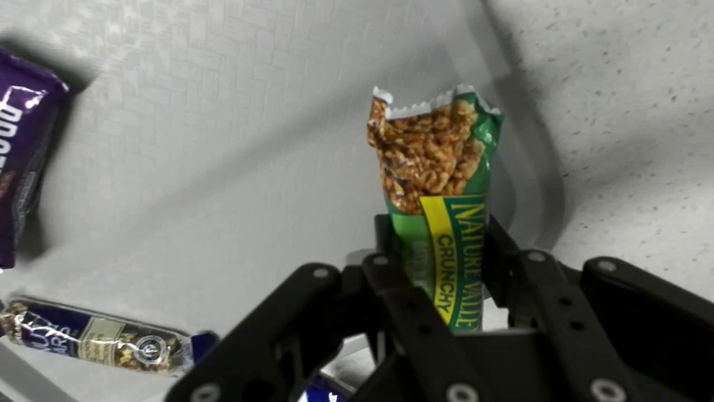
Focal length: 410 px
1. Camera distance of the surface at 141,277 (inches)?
roughly 10.6 in
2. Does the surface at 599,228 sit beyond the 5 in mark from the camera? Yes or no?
yes
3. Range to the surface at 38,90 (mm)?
roughly 200 mm
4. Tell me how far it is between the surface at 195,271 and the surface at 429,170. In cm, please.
roughly 18.8 cm
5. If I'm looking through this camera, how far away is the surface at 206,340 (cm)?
roughly 28.5 cm
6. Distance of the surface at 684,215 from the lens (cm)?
roughly 22.6 cm
